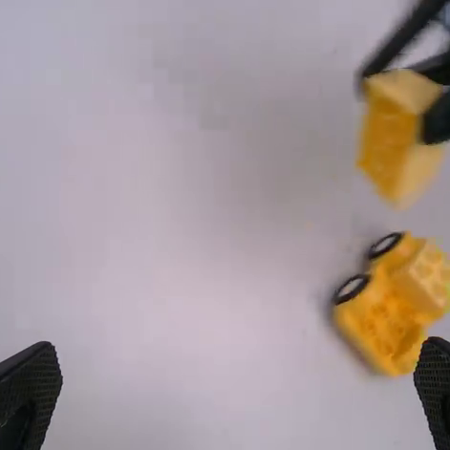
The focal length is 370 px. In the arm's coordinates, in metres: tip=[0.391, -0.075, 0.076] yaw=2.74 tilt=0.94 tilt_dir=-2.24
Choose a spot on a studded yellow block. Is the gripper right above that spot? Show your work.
Studded yellow block: pixel (399, 164)
Where the gripper would land: (166, 380)
Error right in the image: about 0.066 m
Error up in the image: about 0.074 m
Image right, in the arm's axes = (cos(yaw), sin(yaw)) = (cos(2.74), sin(2.74)) = (-0.920, 0.391)
Image up, in the arm's axes = (-sin(yaw), cos(yaw)) = (-0.391, -0.920)
Move = error right * image right + error up * image up = 0.066 * (-0.920, 0.391) + 0.074 * (-0.391, -0.920) = (-0.090, -0.042) m
New position = tip + move = (0.391, -0.075) + (-0.090, -0.042) = (0.301, -0.117) m
Distance to move = sqrt((-0.090)^2 + (-0.042)^2) = 0.099 m
Lined up (within 0.02 m)? 0.099 >= 0.02, so no
